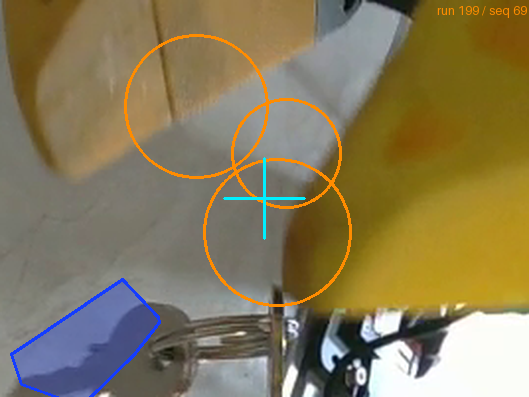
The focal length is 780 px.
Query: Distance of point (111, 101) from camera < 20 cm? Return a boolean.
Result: true
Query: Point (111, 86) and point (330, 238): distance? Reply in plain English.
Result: As the crow flies, point (111, 86) to point (330, 238) is 3.5 cm.
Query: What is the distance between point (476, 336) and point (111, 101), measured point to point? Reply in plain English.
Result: The 3D distance between point (476, 336) and point (111, 101) comes to 58.6 cm.
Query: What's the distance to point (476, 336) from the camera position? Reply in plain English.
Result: The range from the camera to point (476, 336) is 62.8 cm.
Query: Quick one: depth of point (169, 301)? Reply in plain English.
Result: The estimated depth of point (169, 301) from the camera is 35.9 cm.
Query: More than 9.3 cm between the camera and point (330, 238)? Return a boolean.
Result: false
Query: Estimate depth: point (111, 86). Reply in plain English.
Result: Relative to the camera, point (111, 86) sits at a depth of 8.7 cm.
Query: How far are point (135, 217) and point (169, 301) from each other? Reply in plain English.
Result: As the crow flies, point (135, 217) to point (169, 301) is 4.2 cm.
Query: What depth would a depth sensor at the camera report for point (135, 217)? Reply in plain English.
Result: Point (135, 217) sits 35.2 cm from the camera.
